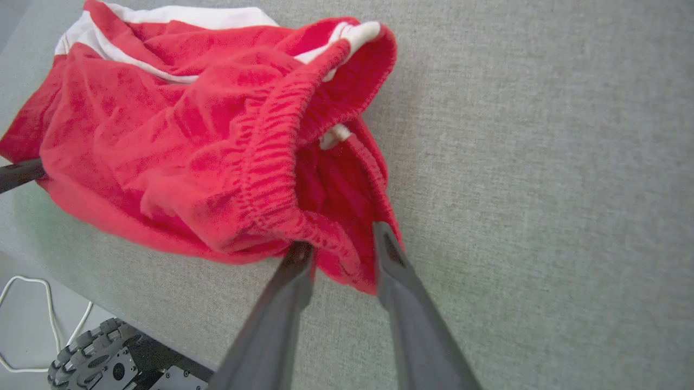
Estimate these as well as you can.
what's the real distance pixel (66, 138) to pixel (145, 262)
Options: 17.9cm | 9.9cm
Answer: 9.9cm
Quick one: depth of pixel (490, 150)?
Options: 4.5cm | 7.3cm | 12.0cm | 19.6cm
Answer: 12.0cm
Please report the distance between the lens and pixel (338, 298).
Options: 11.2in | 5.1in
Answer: 5.1in
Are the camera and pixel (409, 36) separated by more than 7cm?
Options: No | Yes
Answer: Yes
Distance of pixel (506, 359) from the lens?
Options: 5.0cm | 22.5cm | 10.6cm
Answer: 10.6cm
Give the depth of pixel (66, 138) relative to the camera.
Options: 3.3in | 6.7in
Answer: 6.7in
